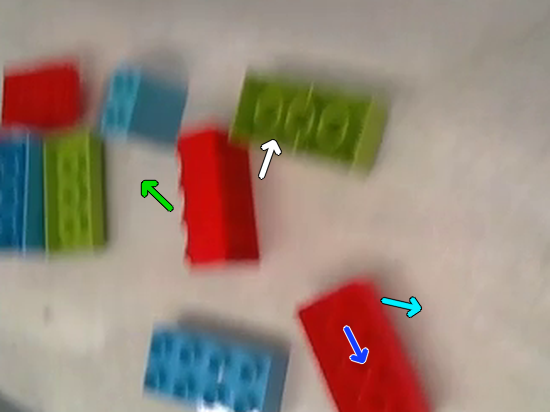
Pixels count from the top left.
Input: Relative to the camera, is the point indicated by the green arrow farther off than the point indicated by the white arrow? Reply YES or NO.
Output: YES
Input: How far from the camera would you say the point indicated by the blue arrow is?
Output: 26.6 cm
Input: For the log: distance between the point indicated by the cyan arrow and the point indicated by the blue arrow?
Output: 3.4 cm
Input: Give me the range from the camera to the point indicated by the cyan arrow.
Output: 27.8 cm
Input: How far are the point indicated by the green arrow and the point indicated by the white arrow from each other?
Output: 8.8 cm
